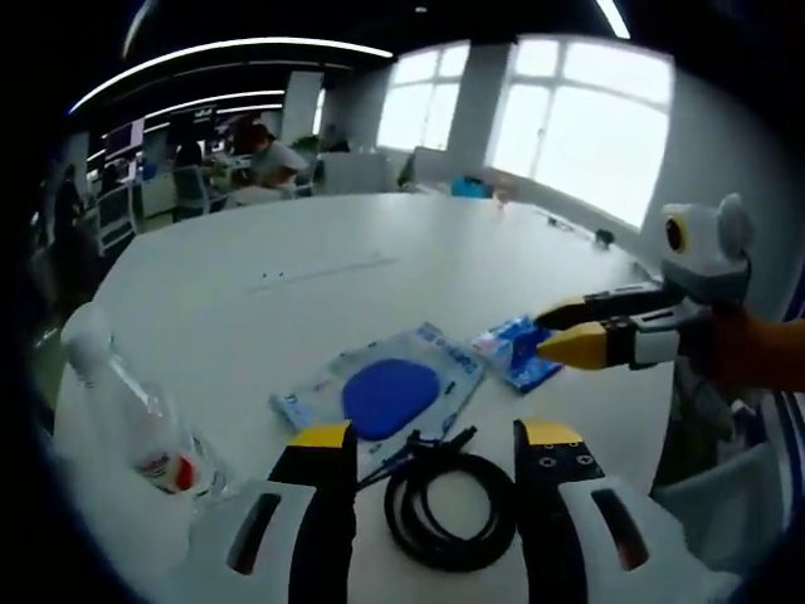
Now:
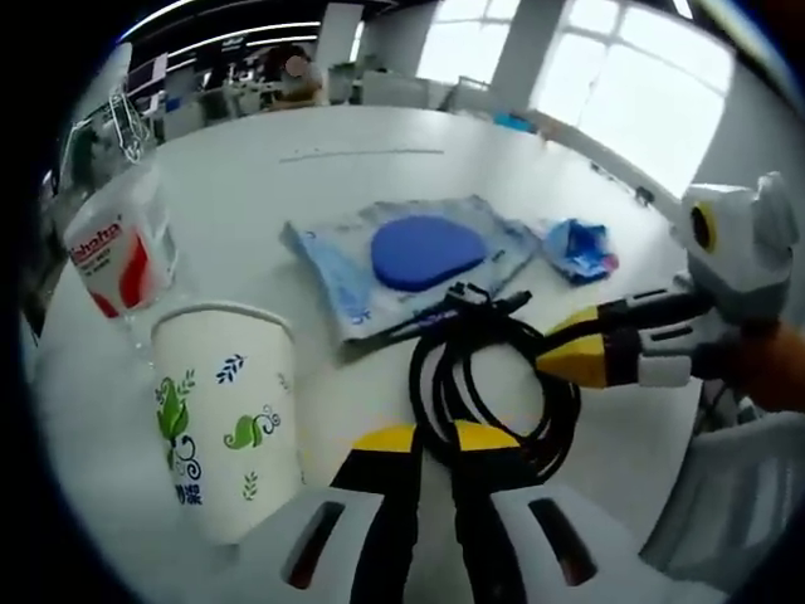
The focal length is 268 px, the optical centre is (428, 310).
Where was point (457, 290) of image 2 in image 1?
[414, 438]
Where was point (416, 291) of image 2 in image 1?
[383, 439]
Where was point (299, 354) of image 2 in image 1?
hidden
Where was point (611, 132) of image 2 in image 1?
[566, 177]
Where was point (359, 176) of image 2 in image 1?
[324, 310]
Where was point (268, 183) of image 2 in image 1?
[245, 320]
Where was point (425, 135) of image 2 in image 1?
[383, 235]
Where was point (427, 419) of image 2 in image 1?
[401, 537]
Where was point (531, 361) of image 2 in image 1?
[479, 478]
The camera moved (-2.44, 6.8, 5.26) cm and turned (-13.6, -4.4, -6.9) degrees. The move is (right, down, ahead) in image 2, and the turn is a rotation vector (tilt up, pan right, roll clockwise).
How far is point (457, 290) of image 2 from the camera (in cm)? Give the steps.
In image 1: (414, 438)
Lens distortion: too large to triangulate
Estimated depth ≈ 17.7 cm
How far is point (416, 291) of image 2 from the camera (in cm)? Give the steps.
In image 1: (383, 439)
Lens distortion: too large to triangulate
Estimated depth ≈ 18.3 cm
